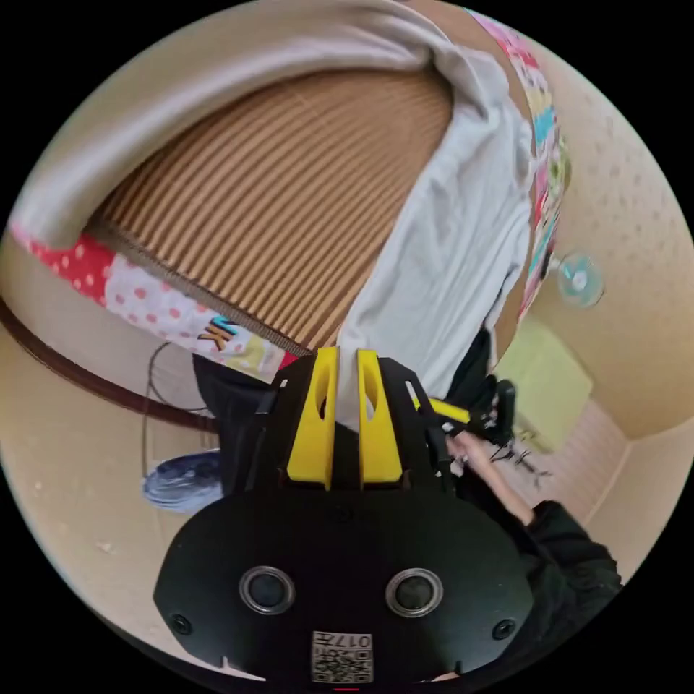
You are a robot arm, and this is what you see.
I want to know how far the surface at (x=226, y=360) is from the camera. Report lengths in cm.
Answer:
28.5 cm
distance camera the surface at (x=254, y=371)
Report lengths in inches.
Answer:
12.5 in
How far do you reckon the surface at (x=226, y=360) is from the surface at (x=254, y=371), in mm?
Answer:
50 mm
